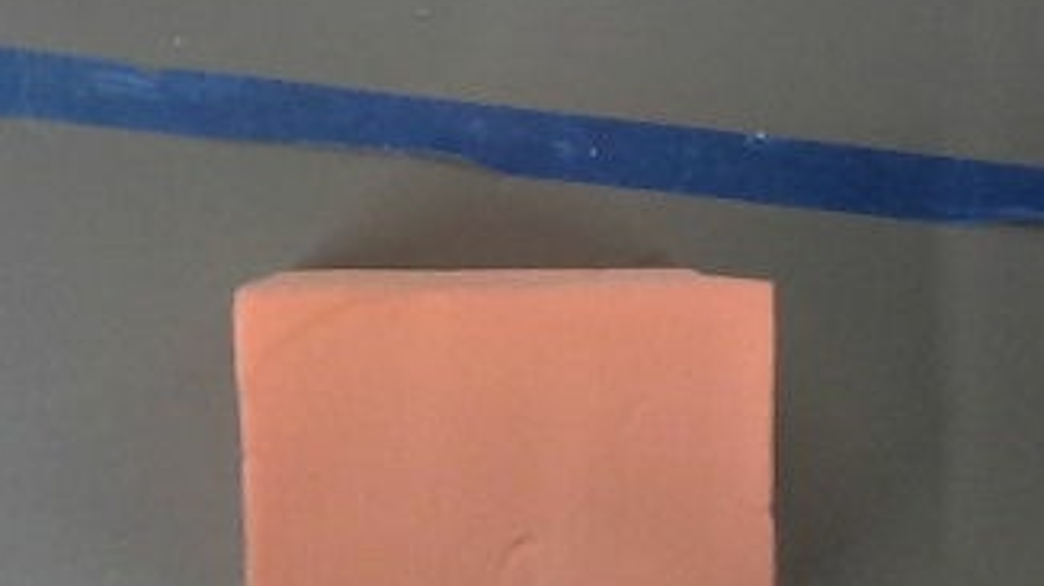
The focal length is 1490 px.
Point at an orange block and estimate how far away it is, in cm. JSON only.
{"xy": [507, 469], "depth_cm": 15.7}
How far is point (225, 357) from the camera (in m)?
0.214
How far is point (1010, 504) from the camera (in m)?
0.217
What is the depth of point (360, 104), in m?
0.214
